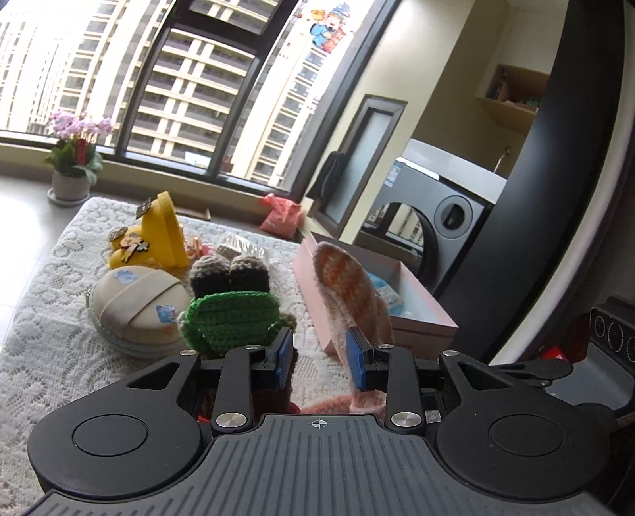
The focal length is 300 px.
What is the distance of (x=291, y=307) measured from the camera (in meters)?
0.38

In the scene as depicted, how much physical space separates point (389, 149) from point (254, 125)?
0.95 metres

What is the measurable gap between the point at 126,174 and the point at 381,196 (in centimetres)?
155.6

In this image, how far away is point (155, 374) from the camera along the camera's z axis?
7.5 centimetres

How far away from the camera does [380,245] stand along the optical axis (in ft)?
4.59

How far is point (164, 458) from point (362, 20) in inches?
99.93

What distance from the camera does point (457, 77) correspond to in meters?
1.34

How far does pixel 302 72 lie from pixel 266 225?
115.3 centimetres

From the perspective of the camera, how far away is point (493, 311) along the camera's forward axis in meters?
0.96

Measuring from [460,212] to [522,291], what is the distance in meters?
0.42

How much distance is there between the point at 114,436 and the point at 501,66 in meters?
2.16

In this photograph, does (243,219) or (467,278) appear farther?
(243,219)

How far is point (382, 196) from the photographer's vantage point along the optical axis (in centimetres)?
150.4

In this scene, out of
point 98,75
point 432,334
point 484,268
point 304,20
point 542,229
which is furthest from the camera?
point 304,20

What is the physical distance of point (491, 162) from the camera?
1.58 metres

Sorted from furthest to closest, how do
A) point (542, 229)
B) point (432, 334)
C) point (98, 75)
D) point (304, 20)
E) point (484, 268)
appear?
point (304, 20)
point (98, 75)
point (484, 268)
point (542, 229)
point (432, 334)

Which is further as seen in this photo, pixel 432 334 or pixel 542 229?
pixel 542 229

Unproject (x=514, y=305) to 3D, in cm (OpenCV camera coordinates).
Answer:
(71.2, 16.2, 89.7)

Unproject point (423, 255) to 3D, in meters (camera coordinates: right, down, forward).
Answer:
(0.426, -0.022, 1.155)

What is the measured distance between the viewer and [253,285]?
158 millimetres

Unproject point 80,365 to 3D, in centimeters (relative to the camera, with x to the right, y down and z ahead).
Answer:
(-18.7, 8.2, 16.7)

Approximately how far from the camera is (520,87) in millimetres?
1354

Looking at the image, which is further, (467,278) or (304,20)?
(304,20)
